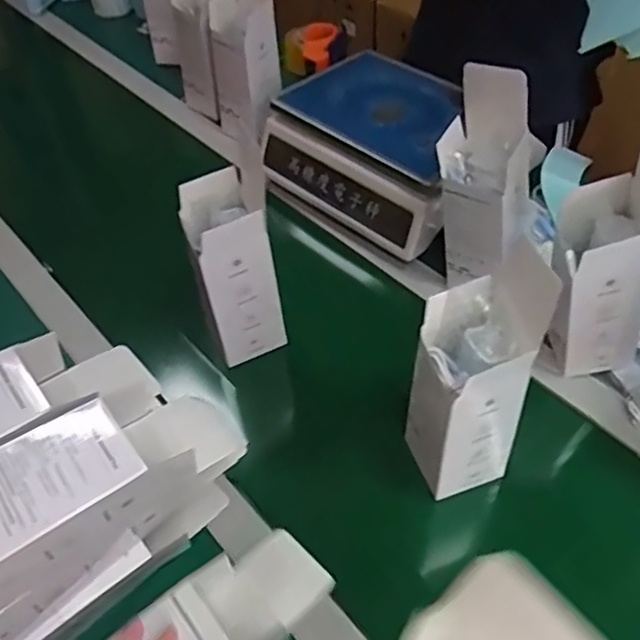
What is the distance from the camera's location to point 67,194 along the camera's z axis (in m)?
1.42

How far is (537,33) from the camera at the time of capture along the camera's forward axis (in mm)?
868

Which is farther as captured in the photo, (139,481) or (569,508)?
(569,508)

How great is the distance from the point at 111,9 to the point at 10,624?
3.913 ft

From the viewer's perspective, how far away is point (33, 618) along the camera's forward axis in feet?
1.53

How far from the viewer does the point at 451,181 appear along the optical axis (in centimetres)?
65.7

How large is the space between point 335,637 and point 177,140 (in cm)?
122.2

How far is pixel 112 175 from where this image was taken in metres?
1.46

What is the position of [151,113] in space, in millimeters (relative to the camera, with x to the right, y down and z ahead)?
(-374, -457, 1452)

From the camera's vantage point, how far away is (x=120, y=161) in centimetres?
145.5

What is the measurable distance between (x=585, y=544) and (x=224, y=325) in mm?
477

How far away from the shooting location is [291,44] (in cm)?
106.8

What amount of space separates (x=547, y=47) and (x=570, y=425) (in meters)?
0.50

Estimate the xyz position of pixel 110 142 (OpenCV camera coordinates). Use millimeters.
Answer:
(-461, -392, 1444)

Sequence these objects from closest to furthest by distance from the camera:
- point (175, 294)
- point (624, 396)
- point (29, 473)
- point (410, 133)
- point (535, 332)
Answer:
point (29, 473) < point (535, 332) < point (624, 396) < point (410, 133) < point (175, 294)

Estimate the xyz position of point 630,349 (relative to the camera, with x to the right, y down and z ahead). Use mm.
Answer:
(307, 29, 649)

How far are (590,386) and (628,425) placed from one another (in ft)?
0.16

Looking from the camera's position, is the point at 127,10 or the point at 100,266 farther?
the point at 100,266

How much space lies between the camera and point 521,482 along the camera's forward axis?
0.82 m

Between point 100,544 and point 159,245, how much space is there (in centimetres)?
117.8

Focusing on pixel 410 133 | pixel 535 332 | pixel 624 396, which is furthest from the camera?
pixel 410 133

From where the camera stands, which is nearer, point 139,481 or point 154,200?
point 139,481

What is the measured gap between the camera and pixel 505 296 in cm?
50.6
